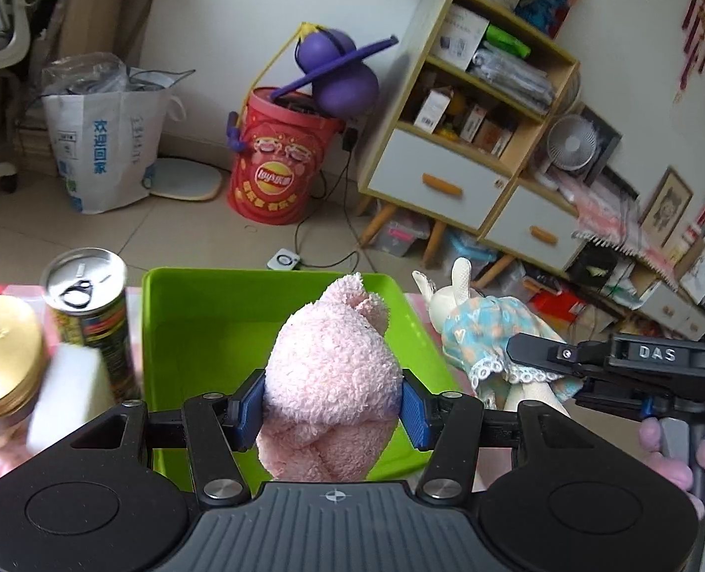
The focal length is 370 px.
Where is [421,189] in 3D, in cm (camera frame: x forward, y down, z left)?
(98.6, -26.5, -19.0)

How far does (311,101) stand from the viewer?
0.92 meters

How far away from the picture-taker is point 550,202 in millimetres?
1014

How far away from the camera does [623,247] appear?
3.637ft

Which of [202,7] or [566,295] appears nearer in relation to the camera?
[202,7]

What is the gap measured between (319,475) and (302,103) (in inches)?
38.53

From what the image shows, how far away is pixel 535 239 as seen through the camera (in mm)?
1100

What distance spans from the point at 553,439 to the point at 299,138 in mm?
955

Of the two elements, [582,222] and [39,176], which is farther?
[582,222]

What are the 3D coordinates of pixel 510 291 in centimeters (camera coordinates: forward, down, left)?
(130.2, 2.0, -59.0)

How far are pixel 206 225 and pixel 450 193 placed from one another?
2.226 ft

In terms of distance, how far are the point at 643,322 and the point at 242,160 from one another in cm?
211.0

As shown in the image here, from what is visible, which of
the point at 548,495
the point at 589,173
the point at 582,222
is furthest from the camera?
the point at 589,173

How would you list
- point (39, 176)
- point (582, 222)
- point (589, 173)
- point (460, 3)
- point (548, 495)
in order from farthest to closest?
1. point (589, 173)
2. point (582, 222)
3. point (39, 176)
4. point (460, 3)
5. point (548, 495)

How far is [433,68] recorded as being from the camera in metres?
0.80

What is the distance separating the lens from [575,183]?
1164mm

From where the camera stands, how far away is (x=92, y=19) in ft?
2.19

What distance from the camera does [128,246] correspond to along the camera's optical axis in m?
0.80

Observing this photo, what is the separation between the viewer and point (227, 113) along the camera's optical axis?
1068 millimetres

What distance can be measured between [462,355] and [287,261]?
770mm

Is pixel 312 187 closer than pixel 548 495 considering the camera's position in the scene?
No

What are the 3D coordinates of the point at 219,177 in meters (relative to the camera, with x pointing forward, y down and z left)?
(1.134, -0.359, 0.435)

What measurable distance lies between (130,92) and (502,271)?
1328mm
